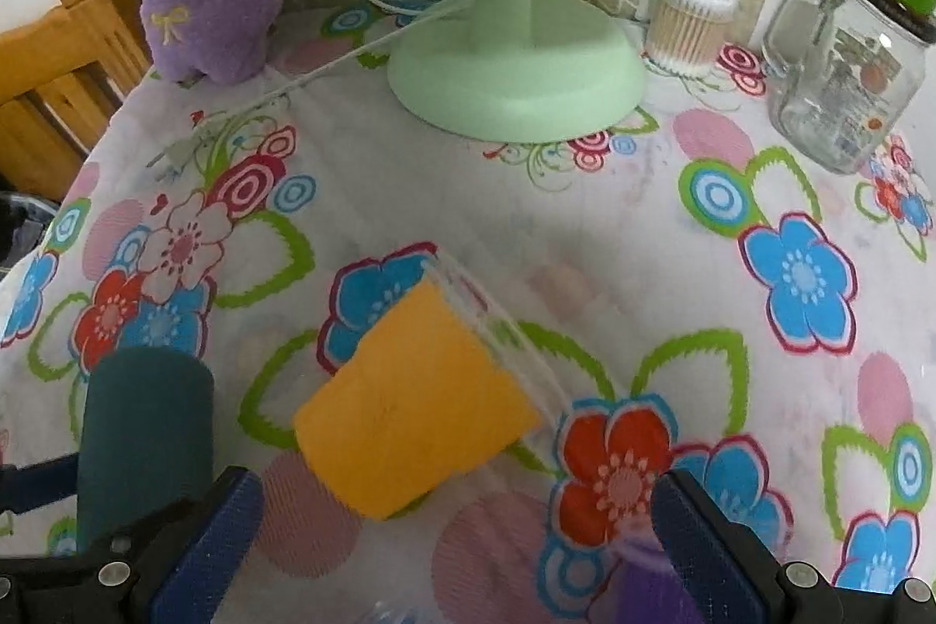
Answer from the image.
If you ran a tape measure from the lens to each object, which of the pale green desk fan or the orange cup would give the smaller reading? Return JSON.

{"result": "the orange cup"}

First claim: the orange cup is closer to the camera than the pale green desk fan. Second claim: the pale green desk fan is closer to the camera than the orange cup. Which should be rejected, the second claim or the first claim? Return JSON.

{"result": "the second claim"}

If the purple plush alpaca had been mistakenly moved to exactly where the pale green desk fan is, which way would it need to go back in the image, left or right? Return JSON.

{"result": "left"}

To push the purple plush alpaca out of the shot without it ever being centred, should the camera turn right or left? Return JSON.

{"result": "right"}

